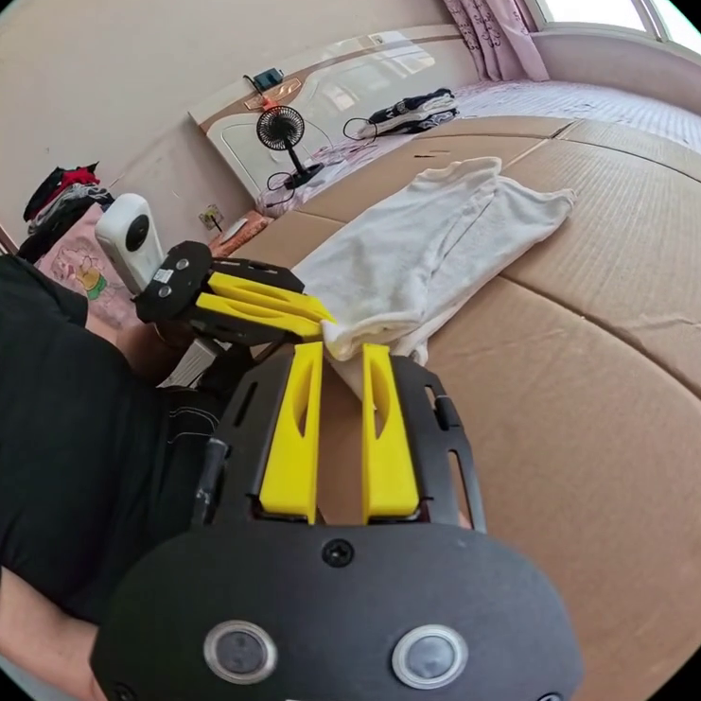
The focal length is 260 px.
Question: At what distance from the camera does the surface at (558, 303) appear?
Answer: Approximately 28.2cm

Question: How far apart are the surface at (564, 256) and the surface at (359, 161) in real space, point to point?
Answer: Approximately 134.4cm

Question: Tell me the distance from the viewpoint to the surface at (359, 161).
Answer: Approximately 126.0cm

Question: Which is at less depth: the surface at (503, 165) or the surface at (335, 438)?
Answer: The surface at (335, 438)

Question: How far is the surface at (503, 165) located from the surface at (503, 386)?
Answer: Approximately 68.5cm

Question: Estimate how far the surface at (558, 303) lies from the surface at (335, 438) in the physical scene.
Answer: Approximately 34.4cm

